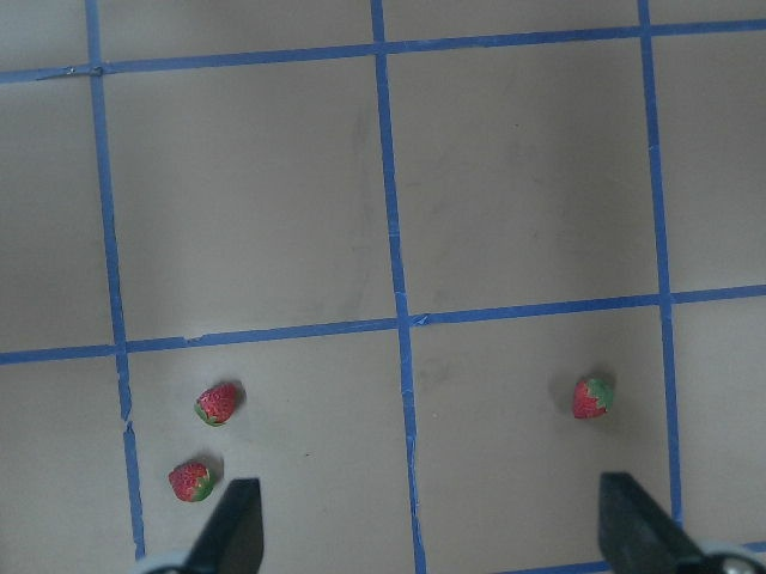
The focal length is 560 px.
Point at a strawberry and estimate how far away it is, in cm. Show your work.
Position in the image: (594, 395)
Edge pixels: (593, 378), (593, 416)
Size in the image = 416 - 378 = 38 px
True size ~ 3.2 cm
Depth = focal length * true size / size in the image = 560 * 3.2 / 38 = 47.2 cm
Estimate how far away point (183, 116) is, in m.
0.475
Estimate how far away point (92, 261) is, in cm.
47.5
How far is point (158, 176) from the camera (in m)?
0.476
